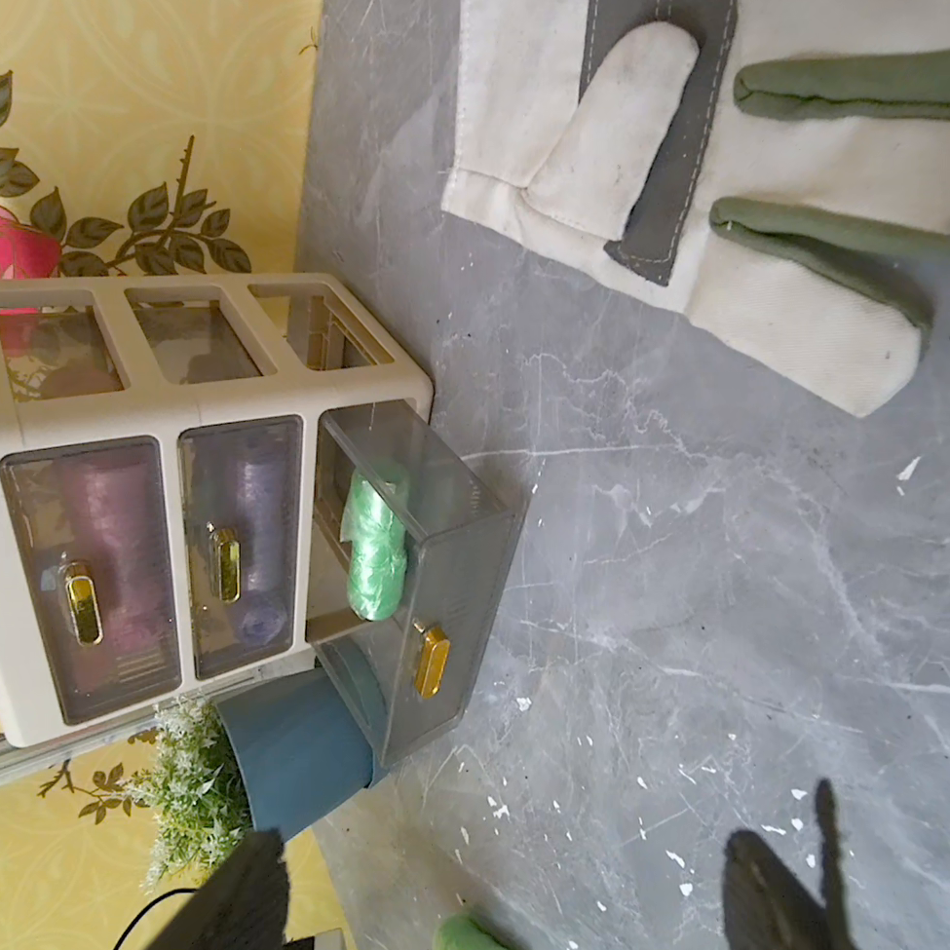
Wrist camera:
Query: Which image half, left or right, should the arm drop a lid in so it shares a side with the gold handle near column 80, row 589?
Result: Left
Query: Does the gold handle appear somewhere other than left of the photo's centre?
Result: No
